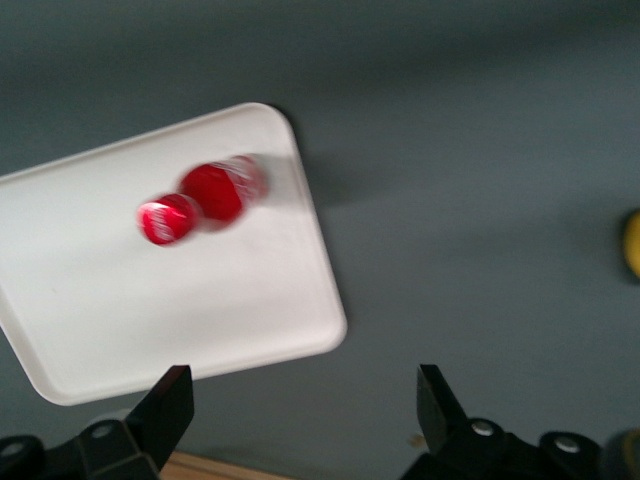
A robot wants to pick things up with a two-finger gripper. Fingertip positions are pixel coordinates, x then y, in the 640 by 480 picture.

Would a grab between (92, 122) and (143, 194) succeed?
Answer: No

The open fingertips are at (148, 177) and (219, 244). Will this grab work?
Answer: Yes

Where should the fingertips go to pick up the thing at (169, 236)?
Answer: [[173, 170], [216, 241]]

